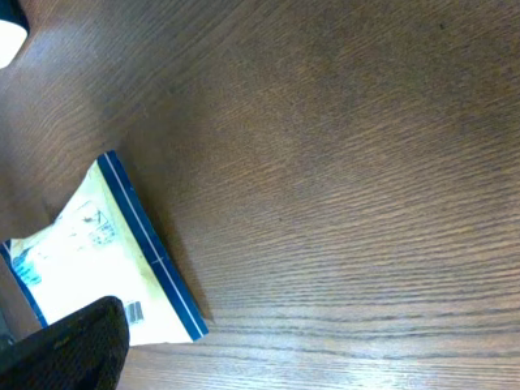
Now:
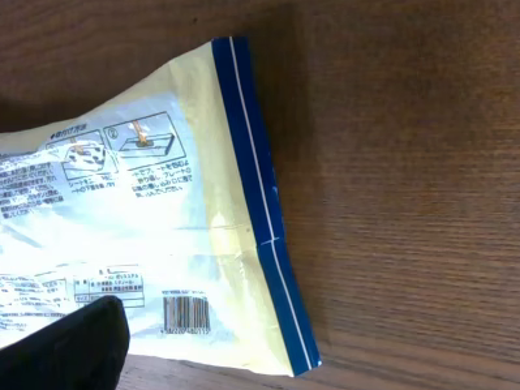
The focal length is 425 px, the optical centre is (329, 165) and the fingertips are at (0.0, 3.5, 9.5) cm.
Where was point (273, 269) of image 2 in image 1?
[164, 277]
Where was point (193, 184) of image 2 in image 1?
[114, 236]
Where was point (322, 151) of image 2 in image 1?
[169, 201]
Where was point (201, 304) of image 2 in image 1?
[138, 305]
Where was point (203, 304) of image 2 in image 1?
[139, 305]
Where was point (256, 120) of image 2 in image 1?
[130, 192]
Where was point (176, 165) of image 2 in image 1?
[106, 227]
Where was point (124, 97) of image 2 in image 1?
[73, 197]
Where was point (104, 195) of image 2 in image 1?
[83, 252]
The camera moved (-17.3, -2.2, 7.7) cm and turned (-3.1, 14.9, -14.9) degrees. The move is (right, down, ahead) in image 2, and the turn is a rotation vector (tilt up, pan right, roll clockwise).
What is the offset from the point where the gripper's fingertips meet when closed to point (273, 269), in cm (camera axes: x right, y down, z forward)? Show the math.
Same point in image 1: (164, 277)
Lens distortion: small
Without the rotation = (164, 277) rotated by (3.1, -14.9, 14.9) degrees = (-3, 200)
Parallax in x = -3 - 273 = -276 px
Pixels from centre = -3 - 329 = -332 px
Depth = (focal length * move right - pixels from centre * move ahead) / parallax = (425 * (-17.3) - (-332) * 7.7) / (-276) = (-7352.5 - (-2556.4)) / (-276) = -4796.1 / (-276) = 17.4 cm
Right of the camera = (x - centre x) * depth / focal length = (273 - 329) * 17.4 / 425 = -2.3 cm
Down from the camera = (y - centre y) * depth / focal length = (269 - 165) * 17.4 / 425 = 4.3 cm
From the fingertips = (right, down, depth) - fingertips = (-2.3, 4.3, 17.4) - (0.0, 3.5, 9.5) = (-2.3, 0.8, 7.9) cm
If I closed now, would that point be between the fingertips? no
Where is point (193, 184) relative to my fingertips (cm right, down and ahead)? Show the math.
Same point in image 1: (114, 236)
Lens distortion: small
Without the rotation = (114, 236) rotated by (3.1, -14.9, 14.9) degrees = (-59, 140)
Parallax in x = -59 - 193 = -252 px
Pixels from centre = -59 - 329 = -388 px
Depth = (focal length * move right - pixels from centre * move ahead) / parallax = (425 * (-17.3) - (-388) * 7.7) / (-252) = (-7352.5 - (-2987.6)) / (-252) = -4364.9 / (-252) = 17.3 cm
Right of the camera = (x - centre x) * depth / focal length = (193 - 329) * 17.3 / 425 = -5.5 cm
Down from the camera = (y - centre y) * depth / focal length = (184 - 165) * 17.3 / 425 = 0.8 cm
From the fingertips = (right, down, depth) - fingertips = (-5.5, 0.8, 17.3) - (0.0, 3.5, 9.5) = (-5.5, -2.7, 7.8) cm
If I closed now, would that point be between the fingertips? no
